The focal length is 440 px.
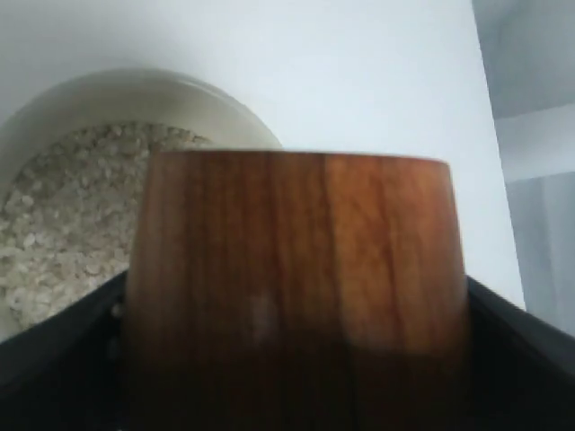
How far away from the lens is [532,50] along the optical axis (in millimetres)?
496

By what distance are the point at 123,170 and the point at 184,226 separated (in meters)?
0.09

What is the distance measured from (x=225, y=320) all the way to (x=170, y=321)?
0.035 ft

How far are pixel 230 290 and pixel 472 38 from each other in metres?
0.43

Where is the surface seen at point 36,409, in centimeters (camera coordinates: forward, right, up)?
(6.9, -3.9, -3.3)

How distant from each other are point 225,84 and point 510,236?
30.6 cm

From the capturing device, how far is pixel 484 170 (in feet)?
1.31

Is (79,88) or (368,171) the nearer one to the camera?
(368,171)

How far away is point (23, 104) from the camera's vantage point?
18.1 cm

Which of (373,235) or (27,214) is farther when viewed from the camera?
(27,214)

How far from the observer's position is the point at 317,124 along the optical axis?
0.28m

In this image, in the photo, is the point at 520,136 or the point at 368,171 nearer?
the point at 368,171

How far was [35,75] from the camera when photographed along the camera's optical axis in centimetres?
18.6

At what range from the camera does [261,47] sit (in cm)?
26.2

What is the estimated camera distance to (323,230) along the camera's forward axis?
0.254 ft

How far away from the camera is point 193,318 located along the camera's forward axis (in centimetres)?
7.6

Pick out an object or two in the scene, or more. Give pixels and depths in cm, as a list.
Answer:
- cup (296,270): 7.5 cm
- bowl (136,90): 16.4 cm

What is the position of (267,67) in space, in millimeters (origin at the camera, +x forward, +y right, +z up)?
(262, -11, 76)
